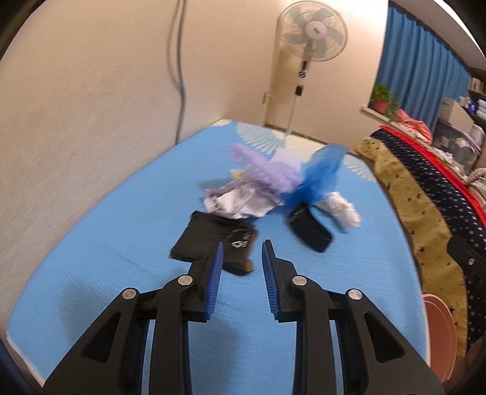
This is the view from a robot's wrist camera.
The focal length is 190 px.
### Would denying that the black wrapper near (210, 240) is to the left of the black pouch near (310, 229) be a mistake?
yes

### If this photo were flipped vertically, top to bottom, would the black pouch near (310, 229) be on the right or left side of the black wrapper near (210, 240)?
right

